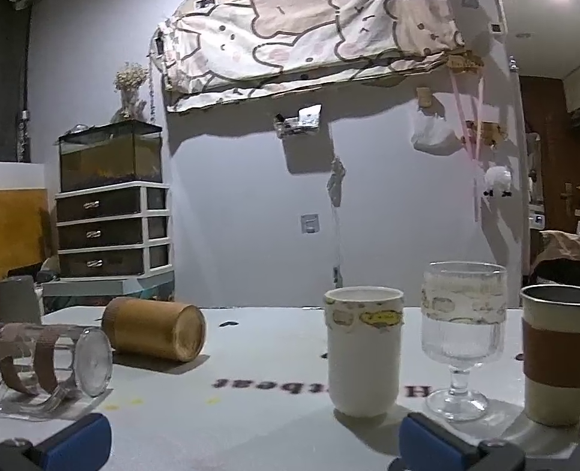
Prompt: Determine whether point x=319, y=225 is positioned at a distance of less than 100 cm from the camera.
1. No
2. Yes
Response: 1

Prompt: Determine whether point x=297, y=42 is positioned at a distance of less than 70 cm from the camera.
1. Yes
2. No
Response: 2

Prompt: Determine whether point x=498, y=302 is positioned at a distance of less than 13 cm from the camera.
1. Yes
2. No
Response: 2

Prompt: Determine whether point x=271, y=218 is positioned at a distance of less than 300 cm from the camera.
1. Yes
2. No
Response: 1

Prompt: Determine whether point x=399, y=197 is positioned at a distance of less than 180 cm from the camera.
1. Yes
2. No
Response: 1

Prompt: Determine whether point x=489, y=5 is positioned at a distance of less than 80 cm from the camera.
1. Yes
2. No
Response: 2

